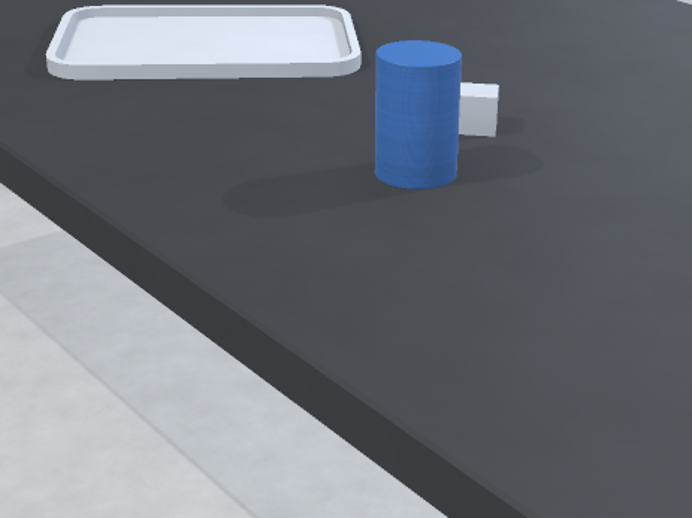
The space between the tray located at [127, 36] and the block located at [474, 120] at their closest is 12 centimetres.
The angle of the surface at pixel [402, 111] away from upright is 0°.
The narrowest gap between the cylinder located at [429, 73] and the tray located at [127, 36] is 16 centimetres.
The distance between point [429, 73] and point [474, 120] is 11 centimetres.
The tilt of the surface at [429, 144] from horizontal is 90°.
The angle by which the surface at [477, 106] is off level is 90°.
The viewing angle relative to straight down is 63°.
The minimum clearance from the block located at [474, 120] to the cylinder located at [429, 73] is 5 centimetres.
